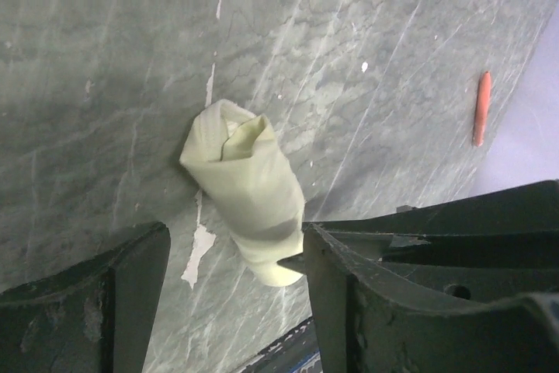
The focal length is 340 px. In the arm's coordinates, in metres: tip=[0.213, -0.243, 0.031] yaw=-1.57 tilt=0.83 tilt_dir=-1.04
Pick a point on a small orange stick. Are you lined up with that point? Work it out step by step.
Small orange stick: pixel (484, 85)
Spot straight below the gripper: (227, 224)
Error right in the image ≈ 0.381 m
Error up in the image ≈ 0.013 m
Image right, in the arm's axes = (cos(yaw), sin(yaw)) = (cos(-1.57), sin(-1.57)) = (0.001, -1.000)
Image up, in the arm's axes = (-sin(yaw), cos(yaw)) = (1.000, 0.001)
Move = error right × image right + error up × image up = 0.381 × (0.001, -1.000) + 0.013 × (1.000, 0.001) = (0.013, -0.381) m
Goal = tip + move = (0.213, -0.243) + (0.013, -0.381) = (0.226, -0.624) m
Distance to move = √(0.013² + (-0.381)²) = 0.381 m
Lined up (within 0.02 m)? 0.381 ≥ 0.02, so no
